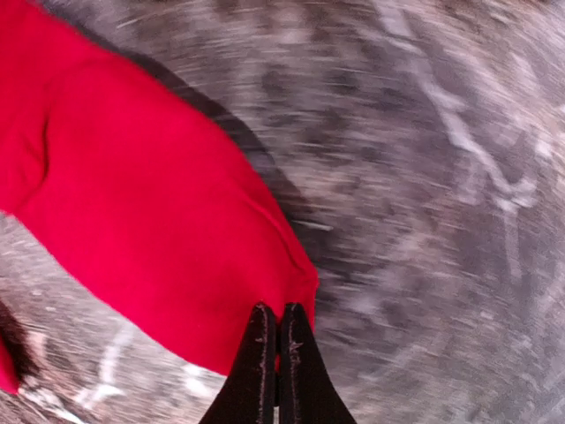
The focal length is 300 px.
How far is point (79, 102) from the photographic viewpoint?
0.288 feet

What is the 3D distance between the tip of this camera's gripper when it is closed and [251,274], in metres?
0.021

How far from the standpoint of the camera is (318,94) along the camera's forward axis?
0.349ft

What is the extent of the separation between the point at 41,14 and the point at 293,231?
0.468ft

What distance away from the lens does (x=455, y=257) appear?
0.120 metres

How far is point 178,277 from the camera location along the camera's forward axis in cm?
9.9

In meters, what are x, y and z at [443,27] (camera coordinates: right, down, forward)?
(0.080, -0.087, 0.109)

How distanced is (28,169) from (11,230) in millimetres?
32

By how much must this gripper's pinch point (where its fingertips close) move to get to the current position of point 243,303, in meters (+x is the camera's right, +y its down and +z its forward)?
(-0.011, 0.000, 0.017)

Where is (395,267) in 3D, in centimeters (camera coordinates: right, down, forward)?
(5.0, 2.2, 11.7)

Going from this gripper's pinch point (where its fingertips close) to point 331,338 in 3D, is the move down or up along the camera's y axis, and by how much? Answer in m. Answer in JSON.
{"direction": "down", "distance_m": 0.022}

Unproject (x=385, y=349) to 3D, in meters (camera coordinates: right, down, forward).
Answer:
(0.050, 0.062, 0.121)

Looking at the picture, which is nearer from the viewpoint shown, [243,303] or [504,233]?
[243,303]

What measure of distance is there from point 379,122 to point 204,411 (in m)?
0.145

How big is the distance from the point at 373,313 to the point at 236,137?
90mm

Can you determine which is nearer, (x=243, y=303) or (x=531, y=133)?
(x=243, y=303)

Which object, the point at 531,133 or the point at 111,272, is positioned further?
the point at 531,133

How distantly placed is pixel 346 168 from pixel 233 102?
4.8 centimetres

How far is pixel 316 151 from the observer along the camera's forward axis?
0.108m

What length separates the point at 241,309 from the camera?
0.323ft

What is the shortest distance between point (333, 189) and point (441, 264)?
62mm

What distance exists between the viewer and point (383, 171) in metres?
0.112

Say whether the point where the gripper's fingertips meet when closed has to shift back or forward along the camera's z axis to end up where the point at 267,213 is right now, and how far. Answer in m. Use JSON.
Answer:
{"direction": "forward", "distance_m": 0.019}

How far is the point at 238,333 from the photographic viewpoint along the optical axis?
0.100m

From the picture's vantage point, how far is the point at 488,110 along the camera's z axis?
0.115 metres
